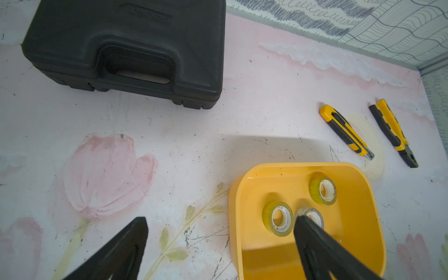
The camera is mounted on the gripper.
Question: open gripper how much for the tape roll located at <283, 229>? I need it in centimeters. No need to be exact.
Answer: About 5 centimeters.

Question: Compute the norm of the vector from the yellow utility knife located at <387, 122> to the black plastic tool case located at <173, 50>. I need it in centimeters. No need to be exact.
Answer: About 52 centimeters.

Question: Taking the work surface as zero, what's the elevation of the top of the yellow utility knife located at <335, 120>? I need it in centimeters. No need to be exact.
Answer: About 2 centimeters.

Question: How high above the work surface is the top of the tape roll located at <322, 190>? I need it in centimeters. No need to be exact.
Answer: About 2 centimeters.

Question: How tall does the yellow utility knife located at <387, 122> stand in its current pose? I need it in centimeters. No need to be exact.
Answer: About 2 centimeters.

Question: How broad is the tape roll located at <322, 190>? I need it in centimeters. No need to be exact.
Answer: About 5 centimeters.

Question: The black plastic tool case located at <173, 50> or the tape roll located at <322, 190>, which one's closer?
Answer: The black plastic tool case.

